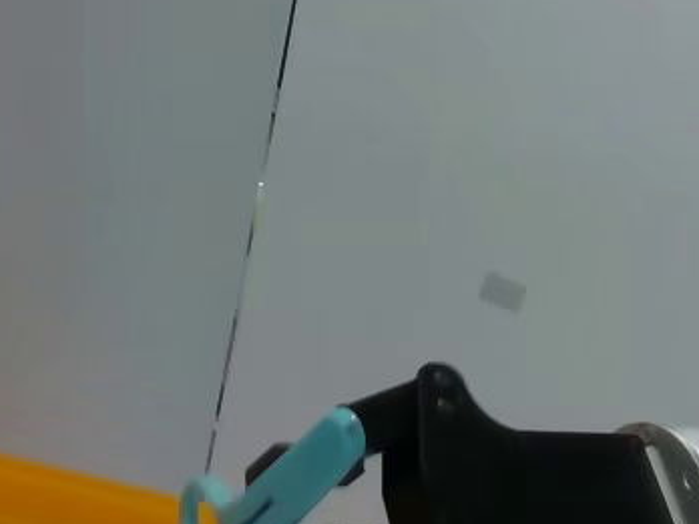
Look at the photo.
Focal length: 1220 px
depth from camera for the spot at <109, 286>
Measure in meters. 0.786 meters from the camera.
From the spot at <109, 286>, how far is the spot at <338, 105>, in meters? Just about 0.245 meters.
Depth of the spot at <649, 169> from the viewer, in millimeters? 844 millimeters.
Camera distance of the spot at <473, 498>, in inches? About 15.2 inches from the camera.
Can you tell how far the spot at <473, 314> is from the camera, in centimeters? Roughly 87.4 centimeters from the viewpoint.
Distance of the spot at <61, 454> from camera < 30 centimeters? no
